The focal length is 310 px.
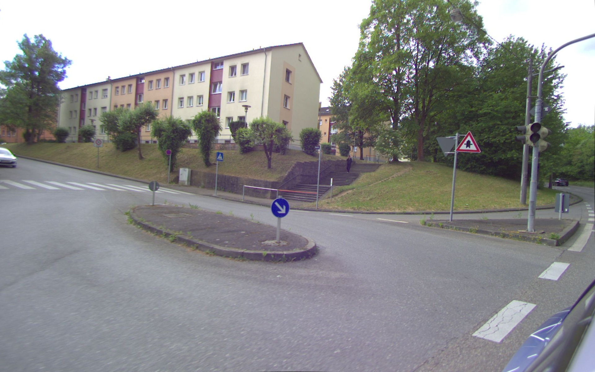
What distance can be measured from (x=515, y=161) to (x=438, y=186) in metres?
10.9

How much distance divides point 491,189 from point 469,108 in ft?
33.6

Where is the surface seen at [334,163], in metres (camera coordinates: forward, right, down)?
(30.68, 4.11, -1.80)

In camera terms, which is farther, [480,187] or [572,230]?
[480,187]

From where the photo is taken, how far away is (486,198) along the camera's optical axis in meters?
21.3

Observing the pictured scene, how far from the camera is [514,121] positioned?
27.8 meters

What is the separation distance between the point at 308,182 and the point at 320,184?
9.02 feet

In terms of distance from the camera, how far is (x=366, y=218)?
501 inches

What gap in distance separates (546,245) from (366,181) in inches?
700

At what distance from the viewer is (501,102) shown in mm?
28195

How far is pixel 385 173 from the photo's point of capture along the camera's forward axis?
2758cm

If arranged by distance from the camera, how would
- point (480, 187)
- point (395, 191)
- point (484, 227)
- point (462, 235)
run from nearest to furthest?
point (462, 235)
point (484, 227)
point (395, 191)
point (480, 187)

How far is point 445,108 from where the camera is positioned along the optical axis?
109ft

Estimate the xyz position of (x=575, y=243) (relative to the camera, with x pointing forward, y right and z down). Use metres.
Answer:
(7.73, 7.10, 1.47)

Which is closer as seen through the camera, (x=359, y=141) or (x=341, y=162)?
(x=341, y=162)

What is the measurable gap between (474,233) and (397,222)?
2.99 meters

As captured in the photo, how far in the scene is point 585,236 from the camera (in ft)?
28.9

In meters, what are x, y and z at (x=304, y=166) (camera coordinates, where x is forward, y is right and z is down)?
(25.49, 0.90, -1.30)

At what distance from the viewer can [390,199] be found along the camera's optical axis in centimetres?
2036

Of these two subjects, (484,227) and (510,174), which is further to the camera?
(510,174)

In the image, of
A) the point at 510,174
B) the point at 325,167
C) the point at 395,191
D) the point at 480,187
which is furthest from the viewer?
the point at 510,174

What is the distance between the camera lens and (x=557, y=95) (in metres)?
26.5

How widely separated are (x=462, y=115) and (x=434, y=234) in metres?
27.1
